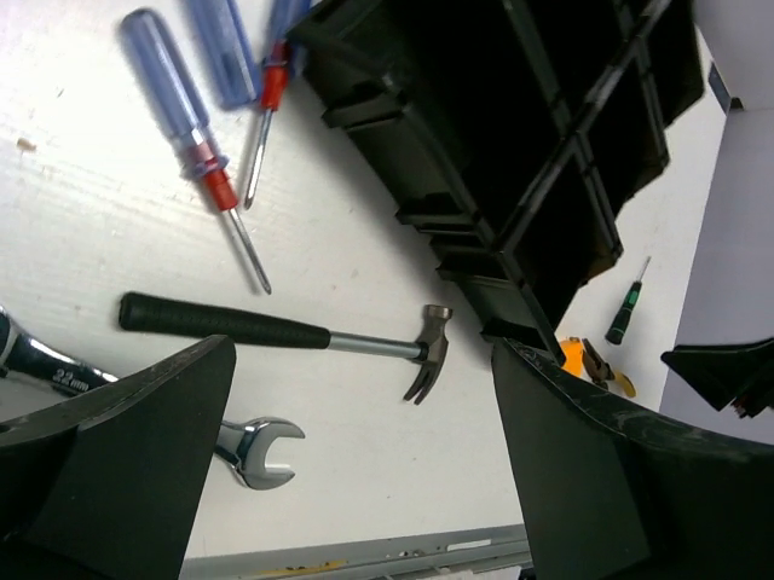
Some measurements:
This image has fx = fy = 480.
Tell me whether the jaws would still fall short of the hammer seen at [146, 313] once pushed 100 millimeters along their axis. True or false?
false
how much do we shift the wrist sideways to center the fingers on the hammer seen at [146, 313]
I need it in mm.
left: 117 millimeters
